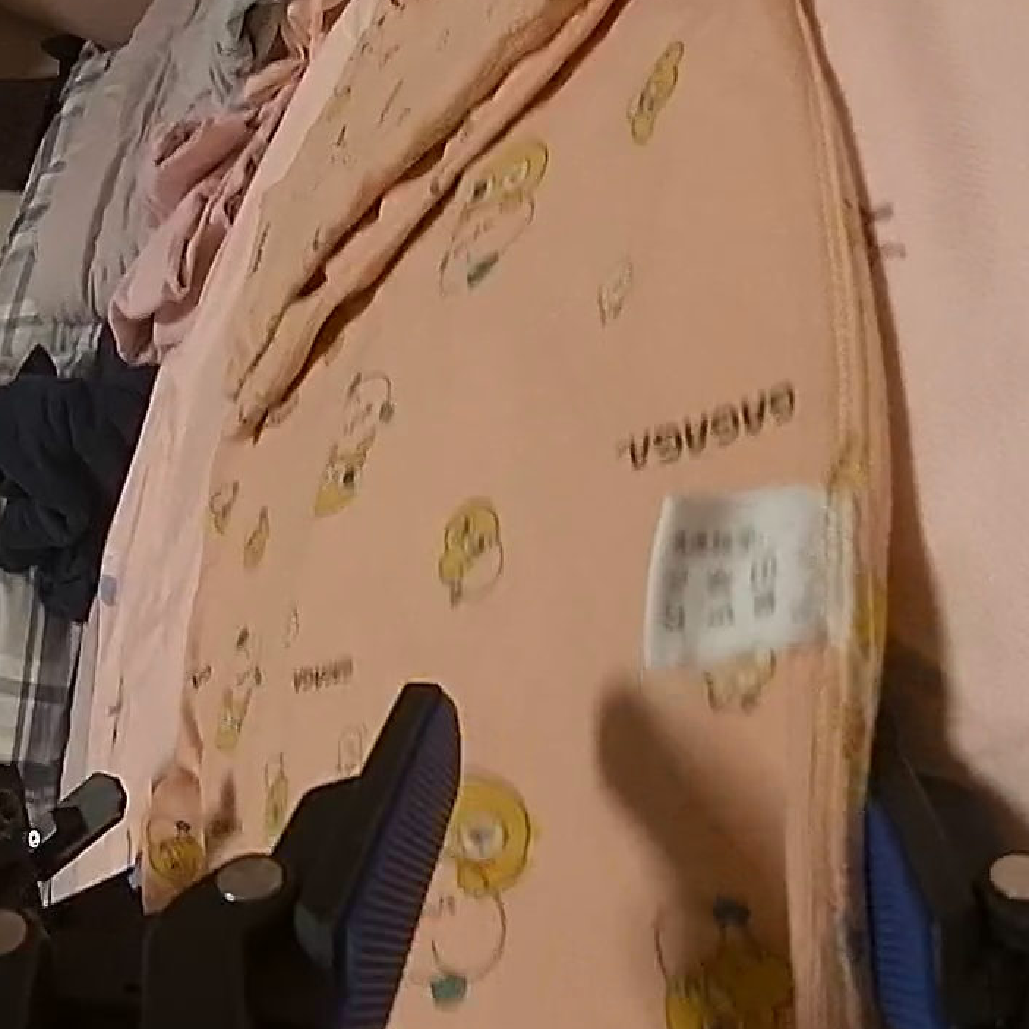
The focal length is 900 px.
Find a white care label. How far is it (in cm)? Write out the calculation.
Pixel: (739, 578)
Edge pixels: (739, 491), (749, 660)
Apparent span = sqrt((749 - 739)**2 + (660 - 491)**2) = 169 px
Real span ~ 2.5 cm
Distance = focal length * real span / apparent span = 900 * 2.5 / 169 = 13.3 cm
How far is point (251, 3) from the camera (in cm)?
53.7
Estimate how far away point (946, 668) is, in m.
0.100
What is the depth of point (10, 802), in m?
0.316
